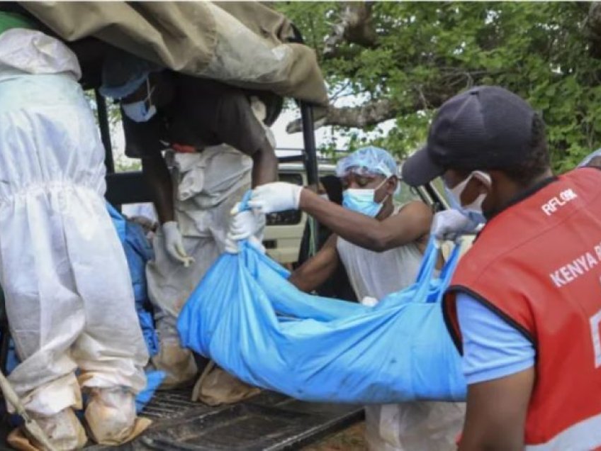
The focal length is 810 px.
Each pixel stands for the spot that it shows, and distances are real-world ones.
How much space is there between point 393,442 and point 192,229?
4.08ft

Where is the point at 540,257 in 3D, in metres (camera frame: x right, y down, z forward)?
(0.45, 0.06, 1.51)

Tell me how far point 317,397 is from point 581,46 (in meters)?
5.50

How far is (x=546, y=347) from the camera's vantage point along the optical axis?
4.84ft

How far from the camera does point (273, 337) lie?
275 centimetres

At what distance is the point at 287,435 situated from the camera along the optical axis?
107 inches

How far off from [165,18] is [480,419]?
1.87 m

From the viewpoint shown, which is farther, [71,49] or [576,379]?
[71,49]

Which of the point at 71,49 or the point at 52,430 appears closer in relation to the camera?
the point at 52,430

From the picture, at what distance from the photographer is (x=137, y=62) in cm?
313

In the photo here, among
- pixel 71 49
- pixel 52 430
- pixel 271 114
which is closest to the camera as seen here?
pixel 52 430

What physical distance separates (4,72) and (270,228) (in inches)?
256

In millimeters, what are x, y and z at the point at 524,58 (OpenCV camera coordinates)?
(2078, -1551, 7543)

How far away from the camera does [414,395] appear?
265 cm

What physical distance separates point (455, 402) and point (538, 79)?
522 centimetres

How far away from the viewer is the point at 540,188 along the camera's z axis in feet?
5.34

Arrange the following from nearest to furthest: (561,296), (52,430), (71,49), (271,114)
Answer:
(561,296) → (52,430) → (71,49) → (271,114)

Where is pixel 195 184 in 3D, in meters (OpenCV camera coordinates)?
(-0.44, -0.18, 3.43)

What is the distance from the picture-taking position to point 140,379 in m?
2.66

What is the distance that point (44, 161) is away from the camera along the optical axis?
2.47 meters

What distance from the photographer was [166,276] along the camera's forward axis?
3.48 m

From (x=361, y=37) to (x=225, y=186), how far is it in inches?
229

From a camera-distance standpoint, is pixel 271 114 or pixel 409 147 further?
pixel 409 147
